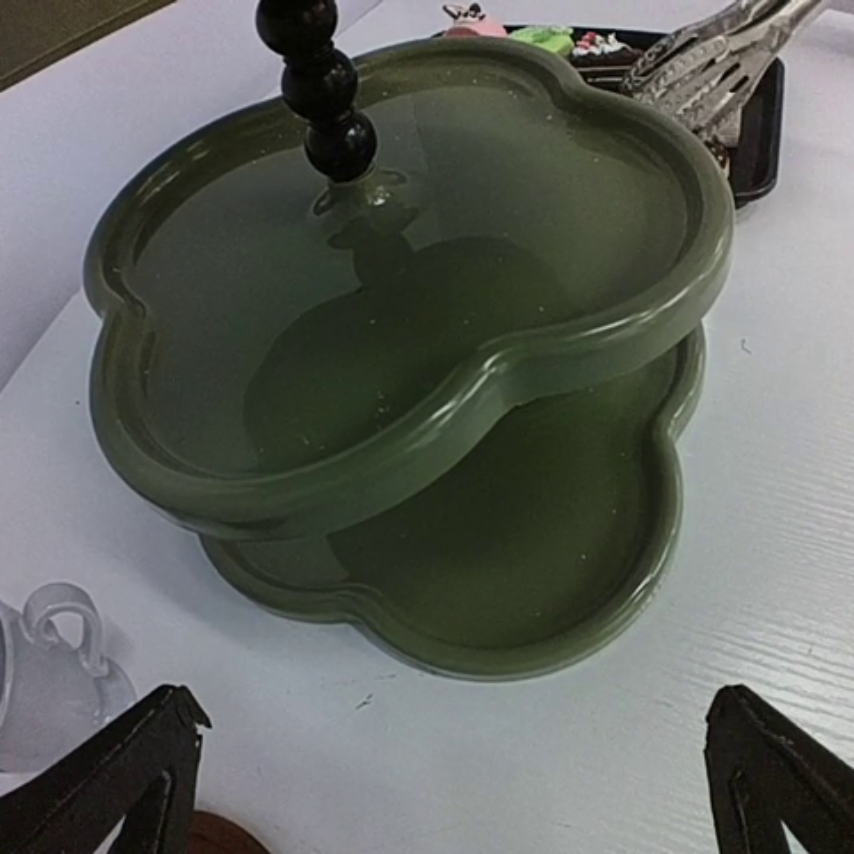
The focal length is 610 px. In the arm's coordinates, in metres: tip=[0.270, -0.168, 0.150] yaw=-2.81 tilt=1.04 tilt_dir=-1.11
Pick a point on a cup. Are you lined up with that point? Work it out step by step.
Cup: at (4, 698)
Going straight down, the gripper lands at: (542, 754)
Error right in the picture ≈ -0.192 m
Error up in the picture ≈ -0.003 m
Picture right, in the arm's axes = (cos(yaw), sin(yaw)) = (cos(-2.81), sin(-2.81)) = (-0.946, -0.326)
Picture up, in the arm's axes = (-sin(yaw), cos(yaw)) = (0.326, -0.946)
Move = error right * picture right + error up * picture up = -0.192 * (-0.946, -0.326) + (-0.003) * (0.326, -0.946) = (0.181, 0.065) m
New position = tip + move = (0.270, -0.168) + (0.181, 0.065) = (0.451, -0.103) m
Length of the move = sqrt(0.181^2 + 0.065^2) = 0.192 m
Lined up (within 0.02 m)? 0.192 >= 0.02, so no
